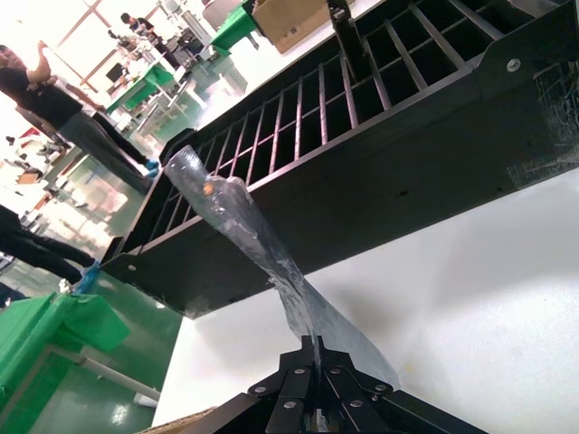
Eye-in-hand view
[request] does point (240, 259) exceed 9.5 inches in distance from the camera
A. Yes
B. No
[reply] A
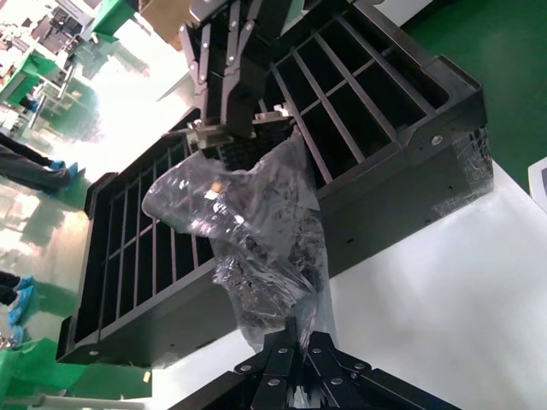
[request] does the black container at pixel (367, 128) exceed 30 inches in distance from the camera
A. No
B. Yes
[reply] A
